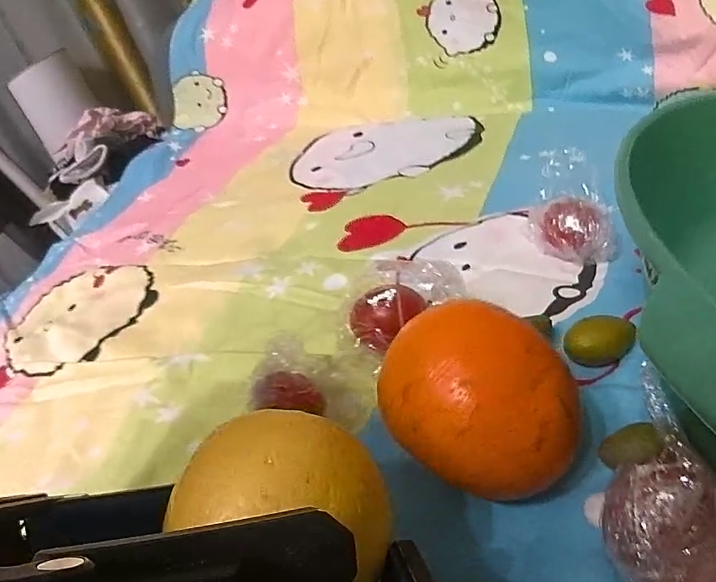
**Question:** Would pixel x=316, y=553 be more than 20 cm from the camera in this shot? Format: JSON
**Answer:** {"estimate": false}

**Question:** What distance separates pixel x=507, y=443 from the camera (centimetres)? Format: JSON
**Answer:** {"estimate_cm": 13.0}

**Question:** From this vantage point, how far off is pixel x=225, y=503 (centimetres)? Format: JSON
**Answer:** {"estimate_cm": 9.2}

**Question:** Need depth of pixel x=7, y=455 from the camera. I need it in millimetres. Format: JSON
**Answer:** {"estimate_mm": 251}

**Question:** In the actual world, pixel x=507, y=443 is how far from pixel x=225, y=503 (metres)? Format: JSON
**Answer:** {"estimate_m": 0.076}

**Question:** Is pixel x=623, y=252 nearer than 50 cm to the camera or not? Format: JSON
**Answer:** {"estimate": true}

